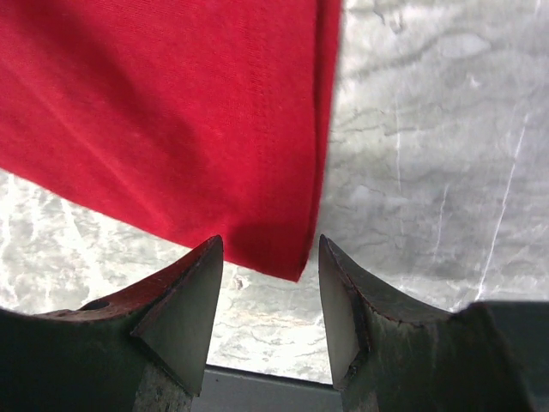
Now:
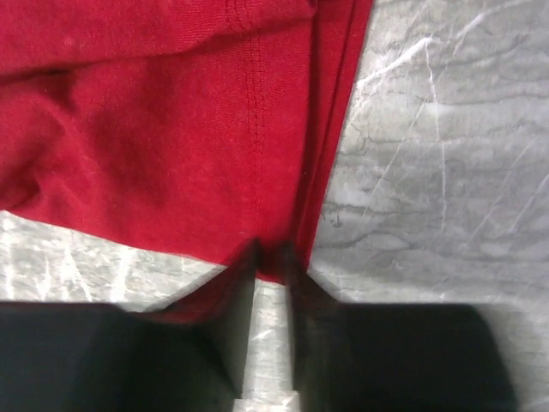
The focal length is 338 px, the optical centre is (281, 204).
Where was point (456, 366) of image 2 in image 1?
on the gripper
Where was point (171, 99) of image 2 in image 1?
out of view
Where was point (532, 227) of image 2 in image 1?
out of view
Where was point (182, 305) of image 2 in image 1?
on the gripper
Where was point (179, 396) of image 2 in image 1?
on the gripper
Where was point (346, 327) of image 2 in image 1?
on the gripper
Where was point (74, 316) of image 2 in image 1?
on the gripper
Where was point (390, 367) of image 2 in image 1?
on the gripper
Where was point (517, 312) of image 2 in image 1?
out of view
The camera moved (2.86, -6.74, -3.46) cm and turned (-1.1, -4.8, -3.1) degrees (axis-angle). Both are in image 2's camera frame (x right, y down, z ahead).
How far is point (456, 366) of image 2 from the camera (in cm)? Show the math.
In image 1: it moves with the camera, so can't triangulate
Depth ≈ 3.0 cm
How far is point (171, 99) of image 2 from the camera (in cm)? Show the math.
In image 1: out of view, so can't triangulate
Depth ≈ 13.1 cm
